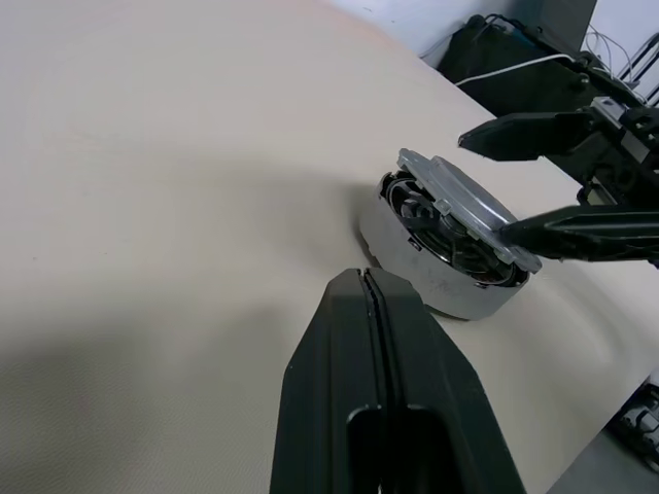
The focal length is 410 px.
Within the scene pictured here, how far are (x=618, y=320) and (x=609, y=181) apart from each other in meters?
0.149

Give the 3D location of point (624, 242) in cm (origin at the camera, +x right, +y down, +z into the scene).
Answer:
(12.4, -0.2, 16.9)

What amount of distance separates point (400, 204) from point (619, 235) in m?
0.096

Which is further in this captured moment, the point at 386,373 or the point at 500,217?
the point at 500,217

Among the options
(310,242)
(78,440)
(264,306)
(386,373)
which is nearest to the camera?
(386,373)

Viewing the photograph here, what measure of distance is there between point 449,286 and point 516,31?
989 millimetres

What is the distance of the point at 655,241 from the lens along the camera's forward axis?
169 millimetres

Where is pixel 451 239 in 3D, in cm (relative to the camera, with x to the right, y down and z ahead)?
(5.9, -0.4, 19.9)

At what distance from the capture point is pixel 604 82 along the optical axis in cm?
87.0

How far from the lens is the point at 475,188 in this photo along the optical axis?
0.657 feet

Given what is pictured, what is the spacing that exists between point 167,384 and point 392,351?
0.085 m

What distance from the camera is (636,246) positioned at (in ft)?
0.560

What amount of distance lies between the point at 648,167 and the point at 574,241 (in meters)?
0.068

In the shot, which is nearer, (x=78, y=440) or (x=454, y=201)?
(x=78, y=440)

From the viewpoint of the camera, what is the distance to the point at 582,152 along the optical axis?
0.228m

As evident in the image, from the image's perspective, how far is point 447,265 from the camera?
7.70 inches

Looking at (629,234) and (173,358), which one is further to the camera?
(629,234)

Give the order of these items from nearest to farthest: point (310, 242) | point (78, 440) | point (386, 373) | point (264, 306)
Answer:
point (386, 373)
point (78, 440)
point (264, 306)
point (310, 242)

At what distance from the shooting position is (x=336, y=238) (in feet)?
0.750

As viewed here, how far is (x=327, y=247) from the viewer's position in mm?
220

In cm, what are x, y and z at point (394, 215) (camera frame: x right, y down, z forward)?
(3.2, -1.5, 20.1)

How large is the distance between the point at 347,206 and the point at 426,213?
0.064m

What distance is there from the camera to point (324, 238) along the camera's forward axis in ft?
0.734
